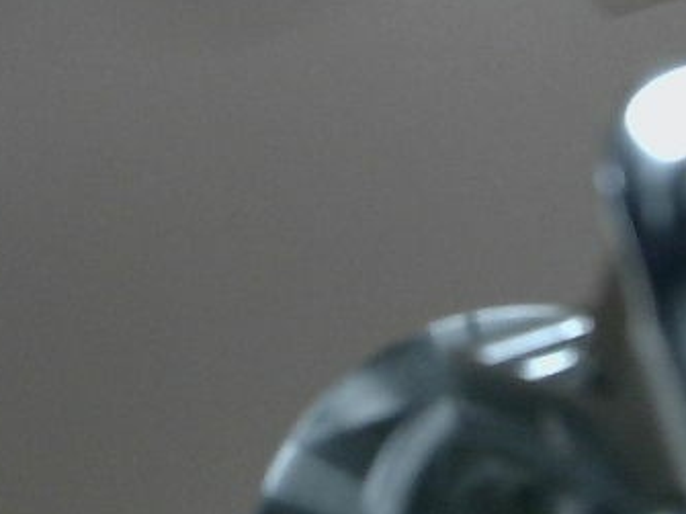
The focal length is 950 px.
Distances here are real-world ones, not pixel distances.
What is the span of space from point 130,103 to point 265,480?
137 millimetres

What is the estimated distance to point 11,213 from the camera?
0.29 meters

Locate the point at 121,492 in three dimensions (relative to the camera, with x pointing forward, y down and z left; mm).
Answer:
(248, 60, 56)

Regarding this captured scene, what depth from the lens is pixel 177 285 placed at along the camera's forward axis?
0.914ft

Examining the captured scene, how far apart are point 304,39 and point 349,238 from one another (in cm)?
8.4

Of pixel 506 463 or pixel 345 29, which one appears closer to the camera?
pixel 506 463

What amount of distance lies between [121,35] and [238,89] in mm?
50

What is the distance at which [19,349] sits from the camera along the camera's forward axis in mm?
270

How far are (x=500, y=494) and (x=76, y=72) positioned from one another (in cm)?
21.3

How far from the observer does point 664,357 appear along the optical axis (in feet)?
0.44

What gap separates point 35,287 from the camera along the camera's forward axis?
0.918ft

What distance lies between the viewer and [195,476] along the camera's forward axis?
249 millimetres

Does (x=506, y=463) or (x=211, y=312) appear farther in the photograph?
(x=211, y=312)

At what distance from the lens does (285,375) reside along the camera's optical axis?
0.863 ft

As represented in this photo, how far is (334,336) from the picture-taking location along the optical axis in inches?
10.56

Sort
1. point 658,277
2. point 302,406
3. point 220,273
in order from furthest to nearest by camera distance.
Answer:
point 220,273 → point 302,406 → point 658,277

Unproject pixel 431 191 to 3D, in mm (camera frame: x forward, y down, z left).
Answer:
(293, -20, -27)

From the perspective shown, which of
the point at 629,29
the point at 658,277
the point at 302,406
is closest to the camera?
the point at 658,277

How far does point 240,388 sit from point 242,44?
0.423 feet

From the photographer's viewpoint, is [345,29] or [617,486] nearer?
[617,486]

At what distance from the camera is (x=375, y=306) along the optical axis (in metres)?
0.27

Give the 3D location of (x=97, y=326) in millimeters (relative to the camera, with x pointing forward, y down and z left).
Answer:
(272, 20, 70)

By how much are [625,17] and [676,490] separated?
22.7cm
